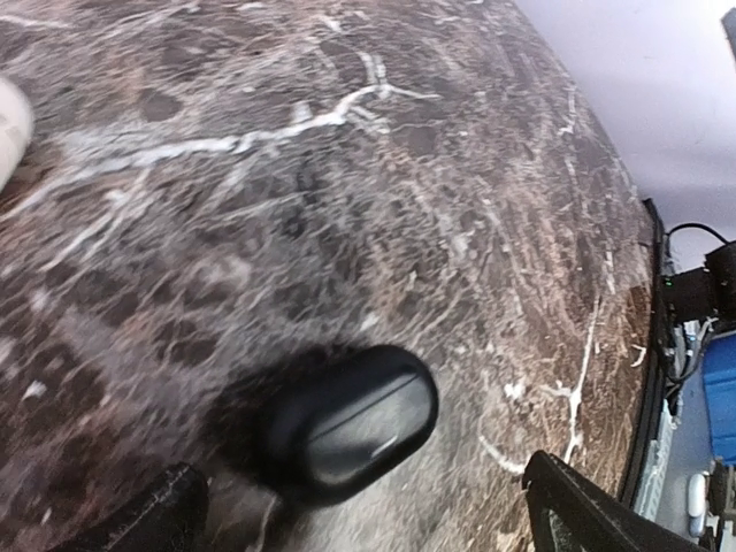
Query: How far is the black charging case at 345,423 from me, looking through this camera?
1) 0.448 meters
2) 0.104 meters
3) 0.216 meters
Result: 2
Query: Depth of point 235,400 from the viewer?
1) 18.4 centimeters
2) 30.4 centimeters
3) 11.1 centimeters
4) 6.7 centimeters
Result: 3
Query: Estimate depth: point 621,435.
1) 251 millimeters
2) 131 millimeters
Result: 1
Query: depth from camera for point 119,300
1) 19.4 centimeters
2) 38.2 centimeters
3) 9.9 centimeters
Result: 3
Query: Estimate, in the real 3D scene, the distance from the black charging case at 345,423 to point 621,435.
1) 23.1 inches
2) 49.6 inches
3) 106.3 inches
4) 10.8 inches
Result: 4
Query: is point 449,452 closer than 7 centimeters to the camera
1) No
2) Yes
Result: 1
